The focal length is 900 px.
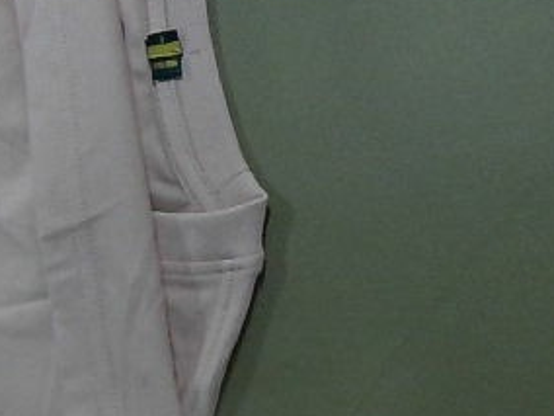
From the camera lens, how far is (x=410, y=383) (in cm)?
28.4

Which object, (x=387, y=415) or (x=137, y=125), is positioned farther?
(x=137, y=125)

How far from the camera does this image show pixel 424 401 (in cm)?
28.2

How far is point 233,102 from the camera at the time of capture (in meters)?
0.311

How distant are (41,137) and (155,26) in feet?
0.184

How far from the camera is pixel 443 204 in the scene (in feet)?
0.937

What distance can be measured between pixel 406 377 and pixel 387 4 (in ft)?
0.399

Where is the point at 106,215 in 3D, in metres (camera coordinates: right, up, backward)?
(-0.058, -0.002, -0.316)

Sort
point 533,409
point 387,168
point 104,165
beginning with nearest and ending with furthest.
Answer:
point 533,409 < point 387,168 < point 104,165

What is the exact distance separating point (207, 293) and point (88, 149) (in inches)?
2.63

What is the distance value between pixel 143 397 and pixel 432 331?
9.7 centimetres

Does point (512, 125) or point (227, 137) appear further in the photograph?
point (227, 137)

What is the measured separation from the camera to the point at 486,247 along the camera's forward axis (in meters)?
0.280

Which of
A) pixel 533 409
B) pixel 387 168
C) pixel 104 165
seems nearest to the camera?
pixel 533 409

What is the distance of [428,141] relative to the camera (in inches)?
11.36

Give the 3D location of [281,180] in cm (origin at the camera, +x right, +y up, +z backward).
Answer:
(0.2, 0.9, -30.3)

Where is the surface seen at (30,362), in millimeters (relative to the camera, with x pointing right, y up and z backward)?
(-83, -52, -322)

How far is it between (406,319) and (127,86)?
0.126 meters

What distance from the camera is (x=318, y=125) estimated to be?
0.986 feet

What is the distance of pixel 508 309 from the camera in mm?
277

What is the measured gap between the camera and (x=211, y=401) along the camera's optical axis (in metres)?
0.302
